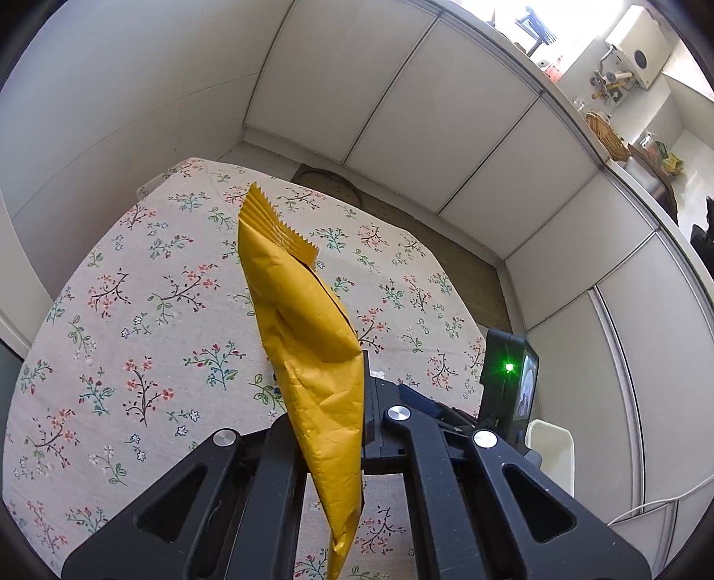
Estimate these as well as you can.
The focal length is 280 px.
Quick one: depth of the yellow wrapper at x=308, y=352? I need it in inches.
2.7in
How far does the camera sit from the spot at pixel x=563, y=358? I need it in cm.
66.3cm
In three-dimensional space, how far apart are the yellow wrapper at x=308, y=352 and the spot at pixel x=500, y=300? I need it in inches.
45.5in
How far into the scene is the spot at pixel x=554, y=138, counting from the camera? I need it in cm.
64.4cm
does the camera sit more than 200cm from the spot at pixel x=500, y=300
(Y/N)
N
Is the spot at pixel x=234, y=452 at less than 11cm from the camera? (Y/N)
Y
